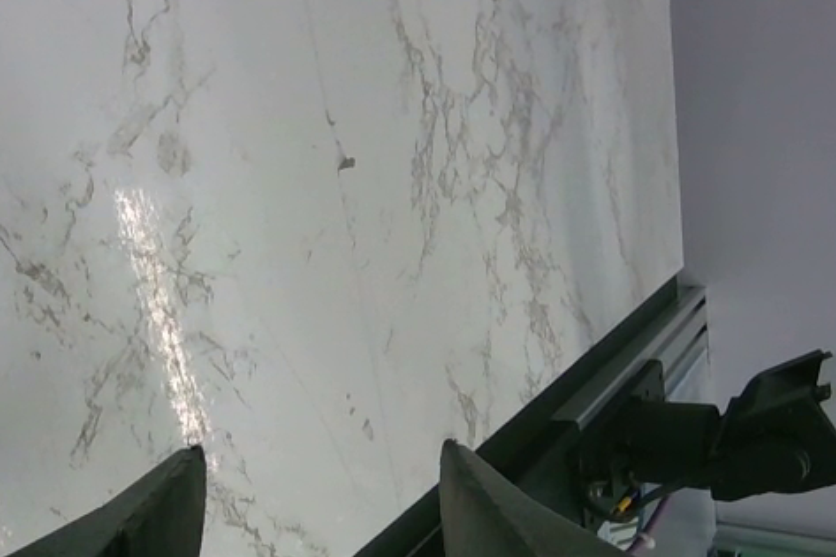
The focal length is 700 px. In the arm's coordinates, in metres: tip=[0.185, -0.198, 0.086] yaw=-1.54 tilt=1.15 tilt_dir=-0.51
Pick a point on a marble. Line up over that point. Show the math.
Marble: at (99, 209)
Going straight down, the gripper lands at: (117, 443)
Error right in the picture ~ -0.008 m
Error up in the picture ~ 0.066 m
Picture right, in the arm's axes = (cos(yaw), sin(yaw)) = (cos(-1.54), sin(-1.54)) = (0.031, -1.000)
Picture up, in the arm's axes = (-sin(yaw), cos(yaw)) = (1.000, 0.031)
Move = error right * picture right + error up * picture up = -0.008 * (0.031, -1.000) + 0.066 * (1.000, 0.031) = (0.066, 0.010) m
New position = tip + move = (0.185, -0.198) + (0.066, 0.010) = (0.251, -0.188) m
Distance to move = sqrt(0.066**2 + 0.010**2) = 0.067 m
Lined up before moving (within 0.02 m)? 0.067 >= 0.02, so no
